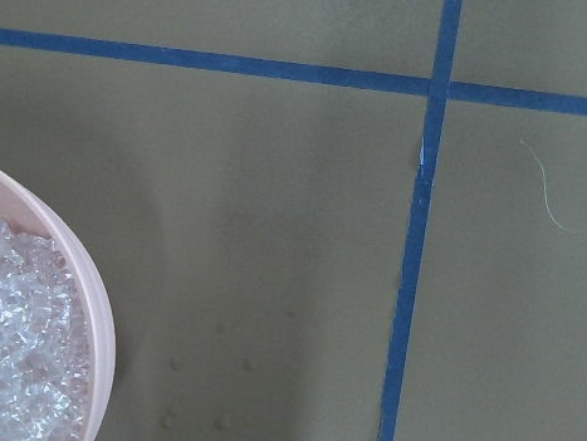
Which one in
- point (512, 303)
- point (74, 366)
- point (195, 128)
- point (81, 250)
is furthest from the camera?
point (195, 128)

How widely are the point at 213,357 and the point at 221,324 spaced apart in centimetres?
2.0

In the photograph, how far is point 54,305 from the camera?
29.4 cm

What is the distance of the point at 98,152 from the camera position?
34.6 centimetres

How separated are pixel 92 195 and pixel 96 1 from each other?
11.7cm

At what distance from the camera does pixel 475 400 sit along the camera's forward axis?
319mm

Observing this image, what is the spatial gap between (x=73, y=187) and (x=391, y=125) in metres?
0.190

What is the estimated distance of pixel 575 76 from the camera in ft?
1.078

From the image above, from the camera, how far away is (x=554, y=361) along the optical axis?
0.317 meters

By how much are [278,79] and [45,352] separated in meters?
0.197

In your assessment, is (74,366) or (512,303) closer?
(74,366)

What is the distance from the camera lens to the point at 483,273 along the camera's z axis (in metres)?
0.324

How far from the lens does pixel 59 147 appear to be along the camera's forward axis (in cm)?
34.8

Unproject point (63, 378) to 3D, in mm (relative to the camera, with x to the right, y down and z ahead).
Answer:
(-118, 81, 292)

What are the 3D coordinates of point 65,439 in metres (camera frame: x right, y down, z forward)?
(-0.114, 0.110, 0.283)

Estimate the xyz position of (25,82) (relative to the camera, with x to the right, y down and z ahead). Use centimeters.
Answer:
(-16.3, -8.4, 35.3)

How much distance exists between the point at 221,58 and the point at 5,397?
22.0 cm

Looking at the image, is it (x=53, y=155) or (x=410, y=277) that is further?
(x=53, y=155)

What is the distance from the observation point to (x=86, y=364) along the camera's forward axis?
29.8 cm

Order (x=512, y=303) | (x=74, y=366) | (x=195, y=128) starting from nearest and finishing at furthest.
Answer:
(x=74, y=366) < (x=512, y=303) < (x=195, y=128)

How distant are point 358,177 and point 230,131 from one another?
7.9 centimetres

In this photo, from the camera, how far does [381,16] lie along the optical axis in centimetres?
34.0

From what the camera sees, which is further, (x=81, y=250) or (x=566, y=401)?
(x=566, y=401)
